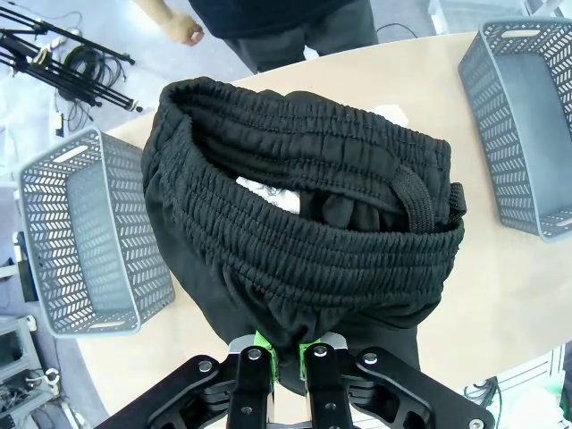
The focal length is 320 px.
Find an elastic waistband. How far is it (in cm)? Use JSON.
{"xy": [304, 224], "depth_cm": 10.3}
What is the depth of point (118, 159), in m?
0.435
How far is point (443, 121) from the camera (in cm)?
44.2
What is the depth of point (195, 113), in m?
0.120
